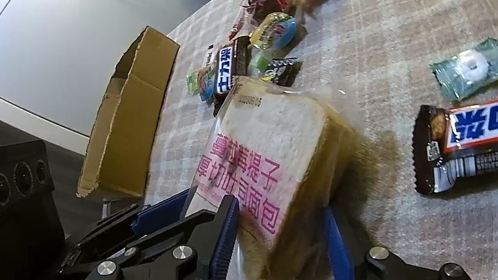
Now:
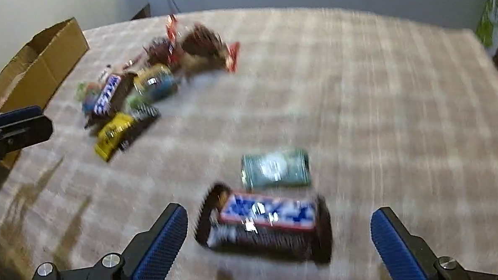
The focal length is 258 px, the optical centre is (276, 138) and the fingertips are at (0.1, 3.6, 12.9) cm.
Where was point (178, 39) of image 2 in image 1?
out of view
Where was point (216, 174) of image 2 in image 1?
[408, 99]
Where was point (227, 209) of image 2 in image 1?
[453, 135]
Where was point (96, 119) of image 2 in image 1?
[224, 100]
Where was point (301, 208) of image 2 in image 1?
out of view
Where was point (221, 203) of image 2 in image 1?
[437, 131]
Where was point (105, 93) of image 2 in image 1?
[222, 69]
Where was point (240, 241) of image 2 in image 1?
[481, 170]
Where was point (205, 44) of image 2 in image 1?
out of view
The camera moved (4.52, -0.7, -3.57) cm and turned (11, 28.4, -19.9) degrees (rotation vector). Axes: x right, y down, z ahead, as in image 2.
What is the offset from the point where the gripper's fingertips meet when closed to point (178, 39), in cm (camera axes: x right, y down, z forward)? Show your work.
Match in image 1: out of view, so can't triangulate
Depth by eye ≈ 22.6 cm
Right of the camera ≈ -9.6 cm
Down from the camera ≈ -9.7 cm
Offset = (right, down, depth) - fingertips = (-9.6, -9.7, 22.6) - (0.1, 3.6, 12.9) = (-9.7, -13.3, 9.7) cm
Between the fingers? no
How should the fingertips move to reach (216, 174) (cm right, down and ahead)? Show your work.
Match in image 1: (408, 99)
Lens distortion: too large to triangulate
Depth by eye ≈ 17.9 cm
Right of the camera = (x - centre x) × depth / focal length = (216 - 276) × 17.9 / 258 = -4.2 cm
Down from the camera = (y - centre y) × depth / focal length = (174 - 138) × 17.9 / 258 = 2.5 cm
Offset = (right, down, depth) - fingertips = (-4.2, 2.5, 17.9) - (0.1, 3.6, 12.9) = (-4.3, -1.1, 5.0) cm
Between the fingers? no
